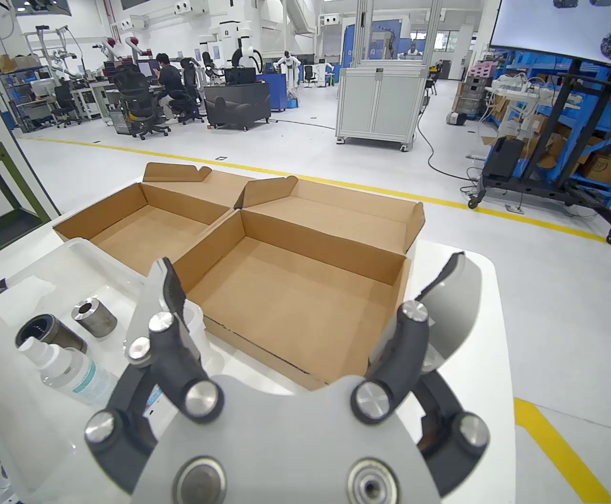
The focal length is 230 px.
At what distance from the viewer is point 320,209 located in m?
0.54

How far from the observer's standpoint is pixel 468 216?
1.58 metres

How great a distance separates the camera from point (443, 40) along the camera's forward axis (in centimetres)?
511.3

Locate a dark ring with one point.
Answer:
[47, 333]

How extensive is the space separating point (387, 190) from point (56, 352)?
2085 mm

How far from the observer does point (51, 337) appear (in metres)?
0.27

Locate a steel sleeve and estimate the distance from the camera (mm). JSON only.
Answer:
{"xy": [94, 317], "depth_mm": 316}

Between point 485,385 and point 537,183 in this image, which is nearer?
point 485,385

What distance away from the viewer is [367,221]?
0.50m

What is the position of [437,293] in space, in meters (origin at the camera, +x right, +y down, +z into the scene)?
(0.054, 0.020, 0.084)

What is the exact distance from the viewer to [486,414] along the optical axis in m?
0.24

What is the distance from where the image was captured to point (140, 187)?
0.59m

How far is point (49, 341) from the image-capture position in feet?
0.88

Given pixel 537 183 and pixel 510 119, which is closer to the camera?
pixel 537 183

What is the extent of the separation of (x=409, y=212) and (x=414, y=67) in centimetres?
275.7

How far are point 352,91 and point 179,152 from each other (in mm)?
2330

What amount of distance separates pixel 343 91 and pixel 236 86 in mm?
1761

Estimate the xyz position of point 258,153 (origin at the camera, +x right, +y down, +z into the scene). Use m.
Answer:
(-0.484, -1.099, 2.852)

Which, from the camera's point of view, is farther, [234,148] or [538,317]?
[234,148]
